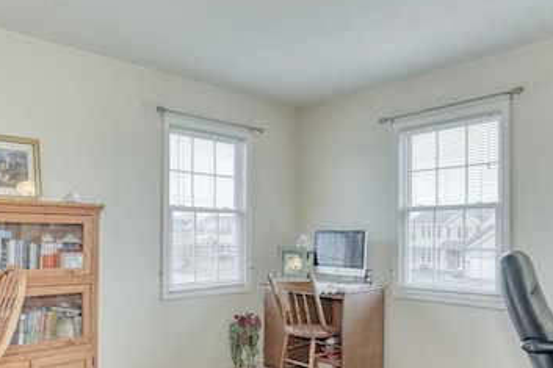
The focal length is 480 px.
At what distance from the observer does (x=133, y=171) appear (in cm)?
375

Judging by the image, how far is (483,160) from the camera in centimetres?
372

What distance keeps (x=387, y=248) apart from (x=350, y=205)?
56 cm

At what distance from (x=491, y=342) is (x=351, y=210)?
63.3 inches

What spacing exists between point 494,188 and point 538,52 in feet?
3.16

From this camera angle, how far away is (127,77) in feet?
12.4

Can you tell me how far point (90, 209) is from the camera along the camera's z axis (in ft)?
10.2

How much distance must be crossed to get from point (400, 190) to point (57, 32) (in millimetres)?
2847

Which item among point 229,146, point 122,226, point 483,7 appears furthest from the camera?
point 229,146

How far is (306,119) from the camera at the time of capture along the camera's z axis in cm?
504

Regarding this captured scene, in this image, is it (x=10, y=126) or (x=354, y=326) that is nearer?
(x=10, y=126)

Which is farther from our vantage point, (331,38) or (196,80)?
(196,80)

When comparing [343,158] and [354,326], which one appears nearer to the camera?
[354,326]

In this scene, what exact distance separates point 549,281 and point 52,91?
364 centimetres

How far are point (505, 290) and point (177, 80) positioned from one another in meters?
2.99

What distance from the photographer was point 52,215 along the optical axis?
2966 mm

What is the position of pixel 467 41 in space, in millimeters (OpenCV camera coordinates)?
(1285, -948, 3435)

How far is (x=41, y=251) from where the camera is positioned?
118 inches

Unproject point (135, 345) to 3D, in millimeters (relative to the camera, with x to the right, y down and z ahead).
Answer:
(-1094, 1253, 3607)

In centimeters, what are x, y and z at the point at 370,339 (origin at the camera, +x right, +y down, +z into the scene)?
(77, 129, 394)

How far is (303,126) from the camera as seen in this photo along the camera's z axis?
5068 millimetres

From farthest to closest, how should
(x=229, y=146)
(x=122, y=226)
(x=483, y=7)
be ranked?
(x=229, y=146) > (x=122, y=226) > (x=483, y=7)

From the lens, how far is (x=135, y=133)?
12.4ft
